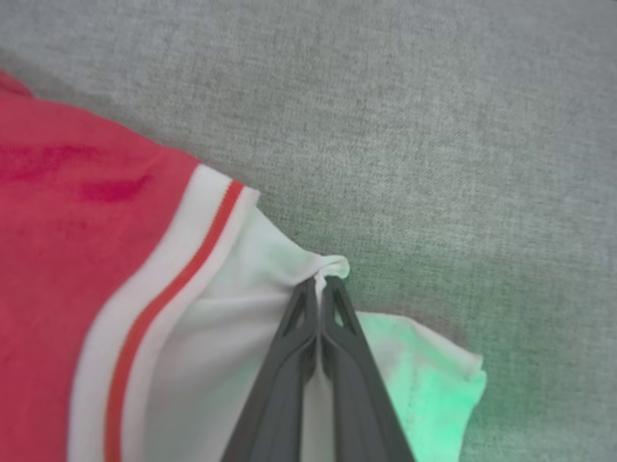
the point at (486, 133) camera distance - 11.0 centimeters
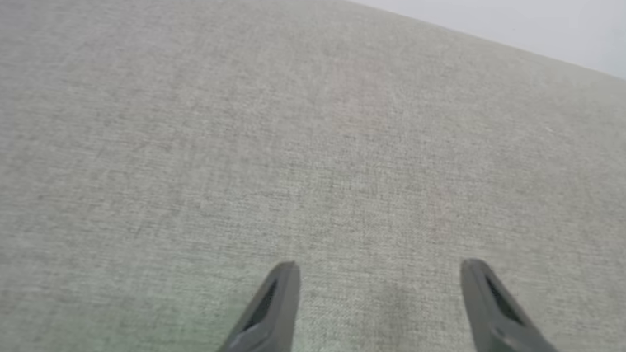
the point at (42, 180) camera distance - 15.9 centimeters
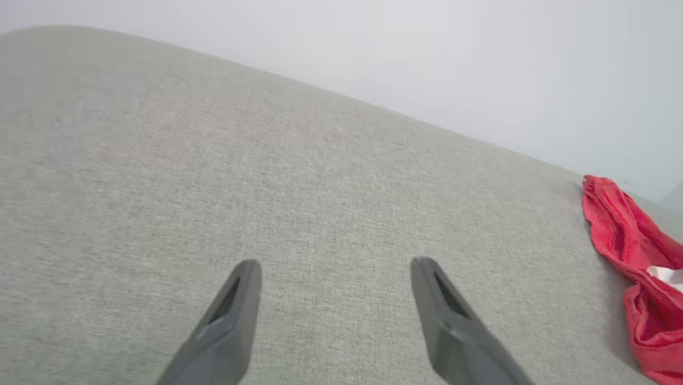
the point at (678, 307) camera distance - 23.1 centimeters
